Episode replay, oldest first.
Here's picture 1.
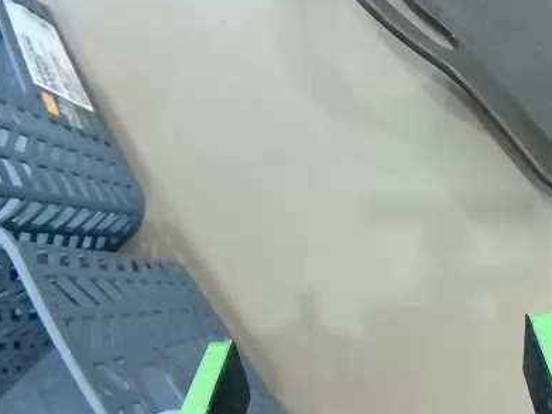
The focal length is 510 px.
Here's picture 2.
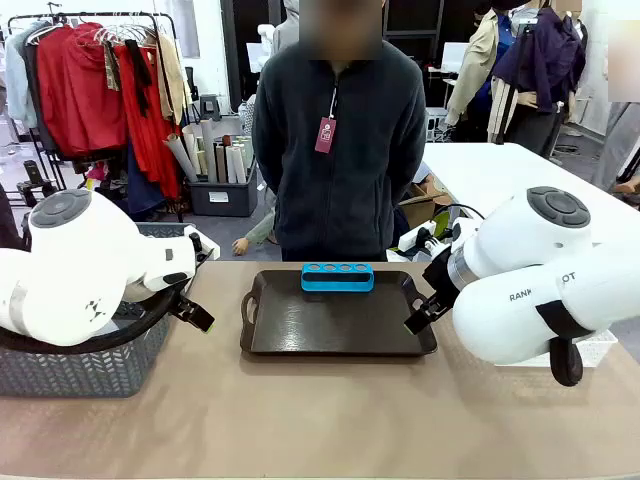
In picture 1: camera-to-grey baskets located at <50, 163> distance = 214 mm
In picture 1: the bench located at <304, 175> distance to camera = 259 mm
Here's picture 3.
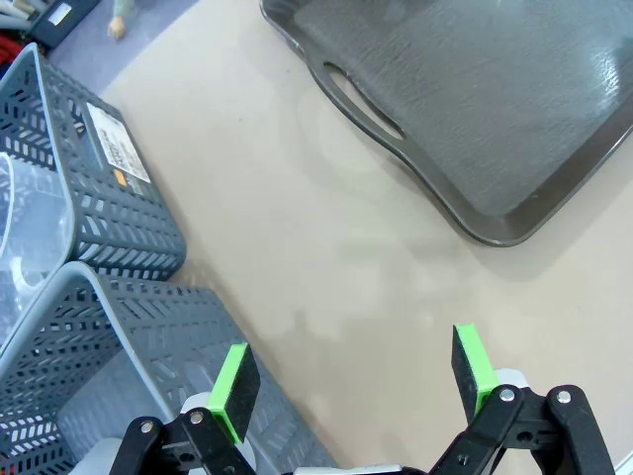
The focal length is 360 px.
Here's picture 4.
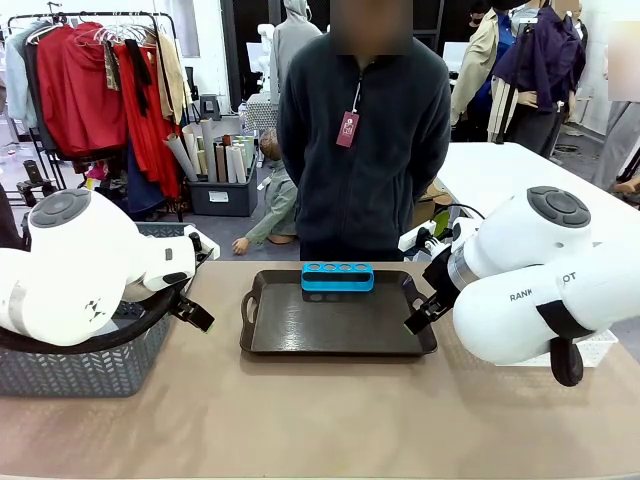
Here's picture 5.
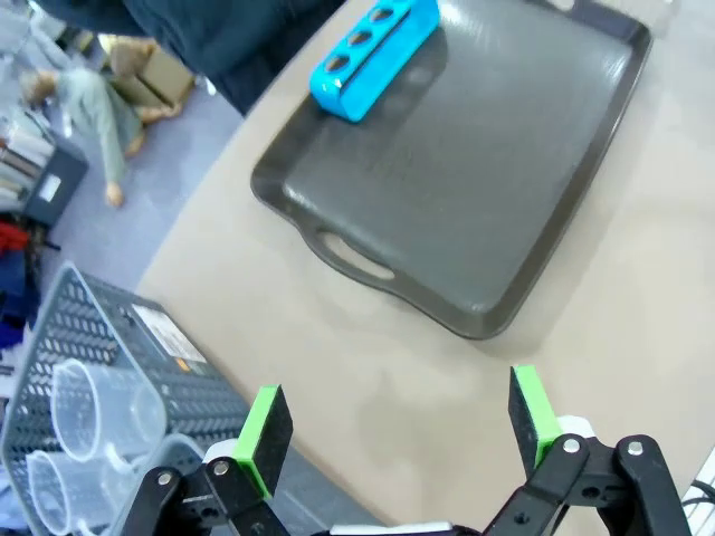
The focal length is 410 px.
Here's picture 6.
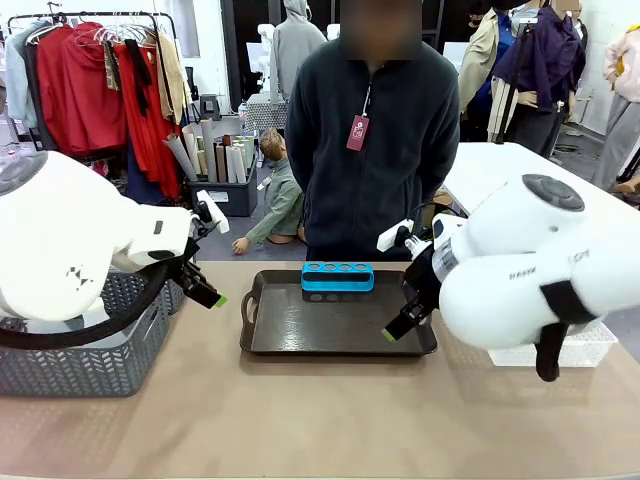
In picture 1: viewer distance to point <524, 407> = 213 mm
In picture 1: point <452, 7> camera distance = 234 mm
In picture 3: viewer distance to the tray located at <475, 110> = 232 mm
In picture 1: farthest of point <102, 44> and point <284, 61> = point <102, 44>
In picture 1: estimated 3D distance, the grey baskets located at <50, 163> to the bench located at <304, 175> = 124 mm
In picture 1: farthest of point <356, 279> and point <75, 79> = point <75, 79>
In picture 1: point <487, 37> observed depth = 228 mm
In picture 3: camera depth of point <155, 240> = 235 mm
